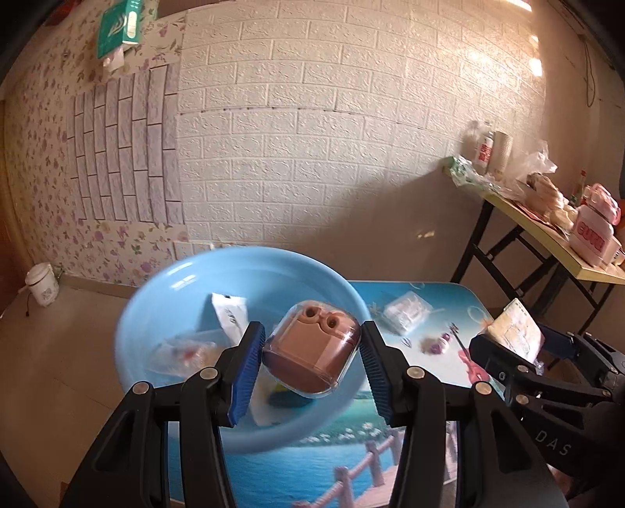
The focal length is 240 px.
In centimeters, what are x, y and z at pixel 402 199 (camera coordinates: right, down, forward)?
(31.3, -22.6, 76.5)

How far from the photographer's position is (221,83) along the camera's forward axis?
20.77 inches

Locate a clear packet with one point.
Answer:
(184, 352)

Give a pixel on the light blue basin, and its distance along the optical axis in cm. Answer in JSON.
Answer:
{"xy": [164, 297], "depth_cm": 24.9}

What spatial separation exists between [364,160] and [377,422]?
696mm

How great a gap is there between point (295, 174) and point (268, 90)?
0.28m

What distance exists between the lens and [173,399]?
6.3cm

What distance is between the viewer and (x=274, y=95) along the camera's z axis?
567 mm

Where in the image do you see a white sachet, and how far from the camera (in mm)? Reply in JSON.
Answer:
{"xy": [231, 317], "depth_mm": 289}

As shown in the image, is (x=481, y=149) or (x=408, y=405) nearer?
(x=408, y=405)

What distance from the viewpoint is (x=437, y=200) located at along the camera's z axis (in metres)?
0.76

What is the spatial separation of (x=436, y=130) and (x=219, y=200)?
76.3 centimetres

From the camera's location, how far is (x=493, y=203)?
459mm

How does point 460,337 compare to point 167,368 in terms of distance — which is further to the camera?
point 460,337

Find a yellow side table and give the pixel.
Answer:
[547,238]

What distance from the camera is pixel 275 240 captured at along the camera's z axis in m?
0.85

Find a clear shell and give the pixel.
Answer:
[311, 354]

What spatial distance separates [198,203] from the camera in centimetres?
75.8

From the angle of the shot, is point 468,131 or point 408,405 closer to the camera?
point 408,405

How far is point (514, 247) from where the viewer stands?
2.642ft

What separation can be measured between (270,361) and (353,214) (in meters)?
0.75

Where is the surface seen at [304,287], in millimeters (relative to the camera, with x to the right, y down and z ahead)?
(-10, 28, 307)
